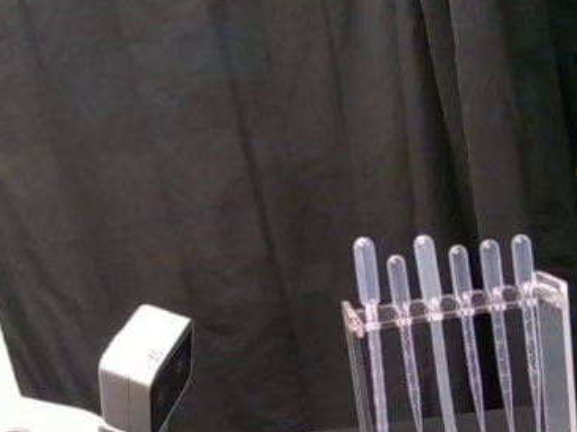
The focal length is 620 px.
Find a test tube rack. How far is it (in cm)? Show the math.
Location: (536, 298)
Opposite edges: (354, 388), (572, 372)
Span in the image = √((572 - 354)² + (388 - 372)²) = 219 px
Physical span ≈ 16.1 cm
Distance from the camera = focal length × physical span / span in the image = 620 × 16.1 / 219 = 45.6 cm
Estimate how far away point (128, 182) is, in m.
1.254
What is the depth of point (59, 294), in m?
1.370
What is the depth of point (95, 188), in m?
1.283
